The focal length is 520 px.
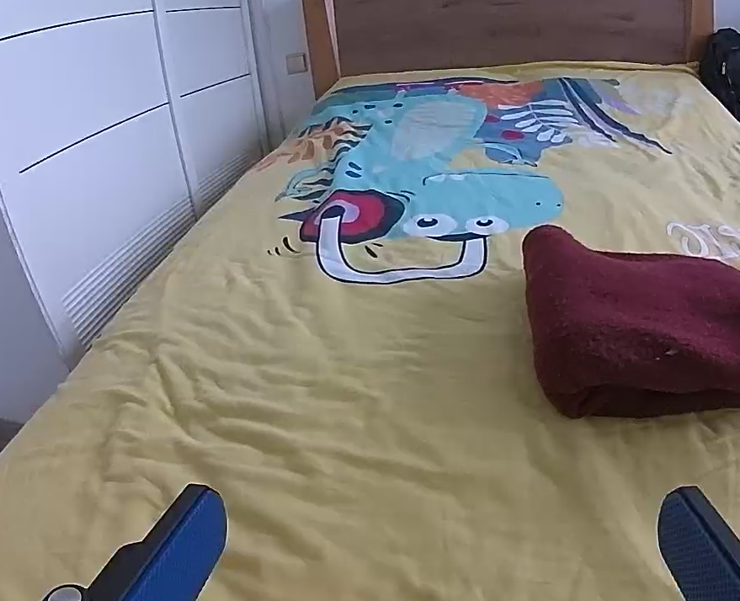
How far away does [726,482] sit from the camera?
0.31m

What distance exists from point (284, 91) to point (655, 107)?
147.1 cm

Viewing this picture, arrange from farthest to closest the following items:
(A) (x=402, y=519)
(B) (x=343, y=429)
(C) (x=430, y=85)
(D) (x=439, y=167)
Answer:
(C) (x=430, y=85)
(D) (x=439, y=167)
(B) (x=343, y=429)
(A) (x=402, y=519)

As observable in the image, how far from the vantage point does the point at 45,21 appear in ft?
2.81

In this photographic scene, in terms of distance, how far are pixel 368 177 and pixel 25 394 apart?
3.266ft

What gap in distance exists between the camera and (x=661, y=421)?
0.38m

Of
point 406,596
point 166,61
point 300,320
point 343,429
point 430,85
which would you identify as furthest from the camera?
point 430,85

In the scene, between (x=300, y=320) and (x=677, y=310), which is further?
(x=300, y=320)

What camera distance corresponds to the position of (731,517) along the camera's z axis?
286 mm

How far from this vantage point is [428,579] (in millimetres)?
313

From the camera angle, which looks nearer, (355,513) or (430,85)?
(355,513)

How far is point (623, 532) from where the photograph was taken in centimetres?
30.7

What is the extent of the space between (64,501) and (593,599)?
48.0 centimetres

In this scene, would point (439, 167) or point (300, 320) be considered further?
point (439, 167)

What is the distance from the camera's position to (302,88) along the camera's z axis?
2046 mm

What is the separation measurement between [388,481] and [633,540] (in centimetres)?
19.4

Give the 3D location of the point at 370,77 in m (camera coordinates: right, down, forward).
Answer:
(-0.019, -0.840, 1.814)

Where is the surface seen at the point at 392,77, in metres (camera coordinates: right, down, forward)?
(0.064, -0.810, 1.753)

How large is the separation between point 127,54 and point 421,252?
1.06 m

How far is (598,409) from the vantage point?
0.40 metres

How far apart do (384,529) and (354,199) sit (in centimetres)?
67.0

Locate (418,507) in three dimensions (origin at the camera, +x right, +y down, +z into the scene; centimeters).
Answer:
(3.4, 15.5, 36.4)

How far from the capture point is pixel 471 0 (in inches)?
65.53
